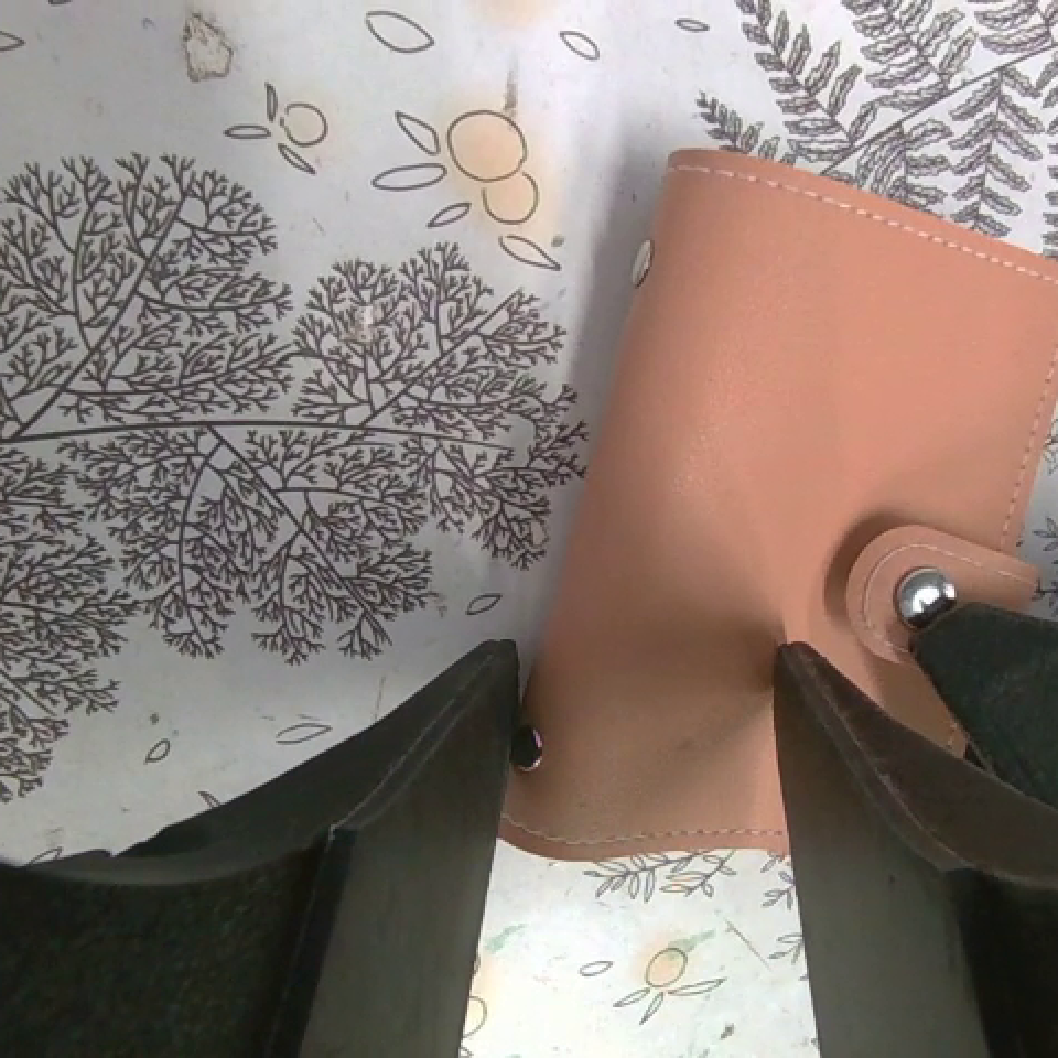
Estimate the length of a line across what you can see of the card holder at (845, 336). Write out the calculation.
Real span: about 10.3 cm
Edges: (728, 844), (891, 203)
Span in pixels = sqrt((891 - 728)^2 + (844 - 203)^2) = 661 px
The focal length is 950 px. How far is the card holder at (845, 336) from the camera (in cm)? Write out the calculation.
Distance = focal length * real span / span in pixels = 950 * 10.3 / 661 = 14.8 cm
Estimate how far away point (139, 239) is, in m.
0.12
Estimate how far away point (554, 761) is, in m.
0.14
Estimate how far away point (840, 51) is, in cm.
15.3
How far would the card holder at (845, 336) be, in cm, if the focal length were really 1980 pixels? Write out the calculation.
Distance = focal length * real span / span in pixels = 1980 * 10.3 / 661 = 30.9 cm
